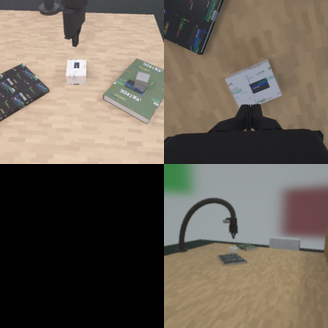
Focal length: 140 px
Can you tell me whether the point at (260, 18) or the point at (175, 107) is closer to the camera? The point at (260, 18).
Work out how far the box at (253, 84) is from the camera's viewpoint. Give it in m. Approx. 0.204 meters.
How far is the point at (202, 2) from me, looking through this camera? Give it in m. Approx. 0.209 meters.
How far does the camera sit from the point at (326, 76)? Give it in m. Approx. 0.226 meters.
